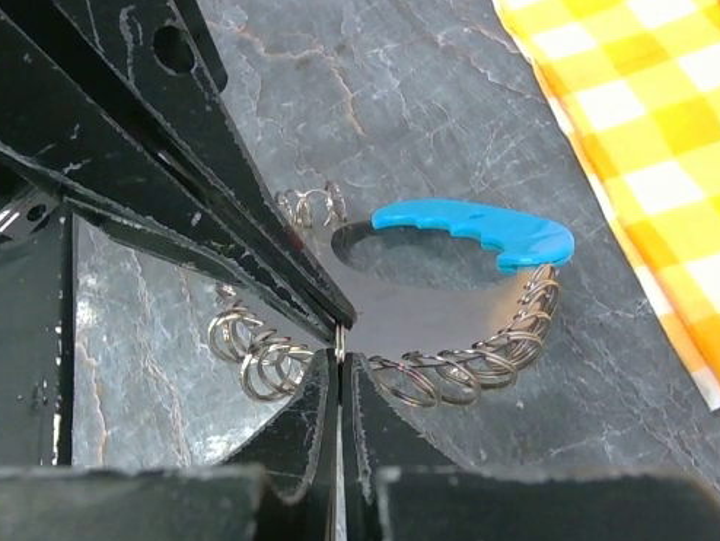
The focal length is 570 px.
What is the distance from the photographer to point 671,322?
0.234 metres

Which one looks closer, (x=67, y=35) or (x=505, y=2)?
(x=67, y=35)

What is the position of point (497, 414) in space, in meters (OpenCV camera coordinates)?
(0.058, 0.061, 0.238)

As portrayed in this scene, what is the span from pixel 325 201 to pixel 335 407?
20.8 cm

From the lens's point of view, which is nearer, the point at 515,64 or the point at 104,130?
the point at 104,130

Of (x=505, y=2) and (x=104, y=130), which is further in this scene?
(x=505, y=2)

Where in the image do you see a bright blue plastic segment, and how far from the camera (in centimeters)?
(470, 232), 26.2 centimeters

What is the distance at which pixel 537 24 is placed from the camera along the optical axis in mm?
318

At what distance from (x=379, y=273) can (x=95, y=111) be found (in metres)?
0.187

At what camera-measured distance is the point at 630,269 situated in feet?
0.825

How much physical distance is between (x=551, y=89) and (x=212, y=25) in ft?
0.775

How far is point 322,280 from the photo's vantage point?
14.3cm

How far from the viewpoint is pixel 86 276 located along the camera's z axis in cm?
32.6

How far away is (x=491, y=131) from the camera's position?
0.300 meters

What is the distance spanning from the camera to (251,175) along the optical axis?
0.127 meters

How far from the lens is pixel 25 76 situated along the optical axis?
0.316 feet

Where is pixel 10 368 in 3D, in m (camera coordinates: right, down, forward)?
(-0.194, 0.054, 0.309)

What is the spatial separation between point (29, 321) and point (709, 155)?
14.21 inches
